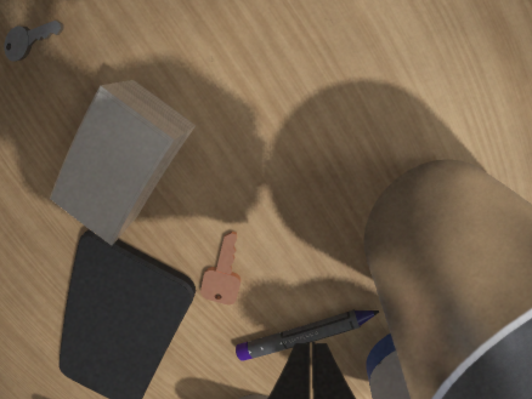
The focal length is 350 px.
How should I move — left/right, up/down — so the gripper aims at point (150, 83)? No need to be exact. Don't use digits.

left: seven centimetres / up: nine centimetres

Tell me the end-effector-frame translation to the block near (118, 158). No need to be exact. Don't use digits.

left: seven centimetres / up: six centimetres / forward: three centimetres

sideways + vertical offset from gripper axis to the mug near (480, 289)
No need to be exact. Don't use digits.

right: four centimetres / up: four centimetres

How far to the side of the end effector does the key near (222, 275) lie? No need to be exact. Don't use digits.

left: four centimetres

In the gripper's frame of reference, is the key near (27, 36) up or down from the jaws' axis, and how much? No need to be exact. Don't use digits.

up: twelve centimetres

